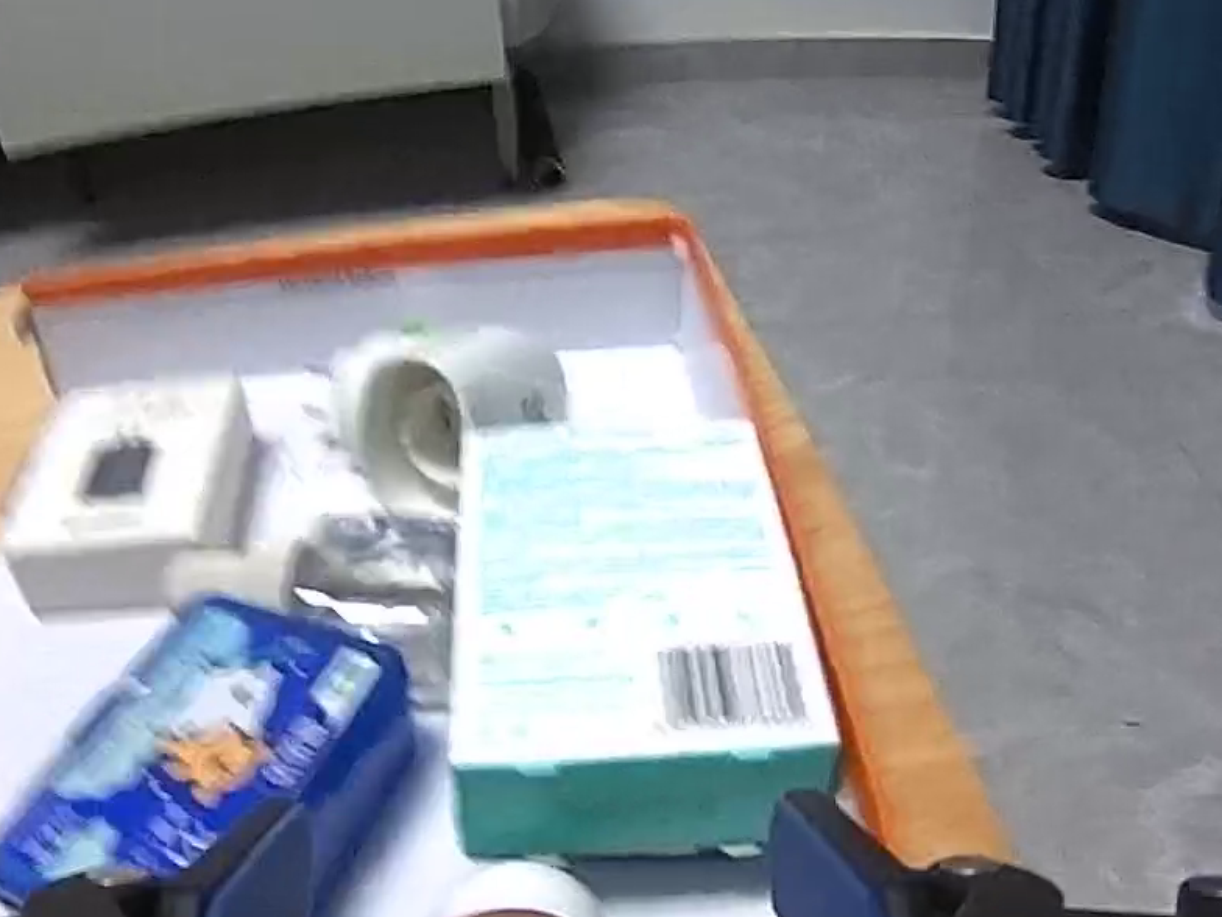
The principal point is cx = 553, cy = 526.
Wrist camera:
**What translation vector, in meters, points from the camera to the white socket adapter? Axes: x right, y up, z backward.**
(-0.025, 0.035, -0.303)

